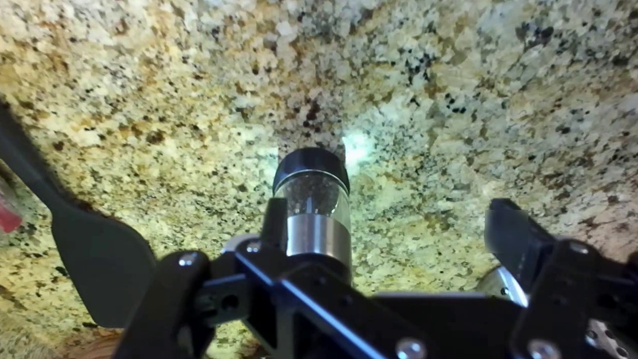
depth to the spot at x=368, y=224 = 35 cm
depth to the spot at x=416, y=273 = 40 cm
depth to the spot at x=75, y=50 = 25 cm
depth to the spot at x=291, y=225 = 23 cm
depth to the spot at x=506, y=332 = 8 cm
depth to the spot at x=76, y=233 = 35 cm
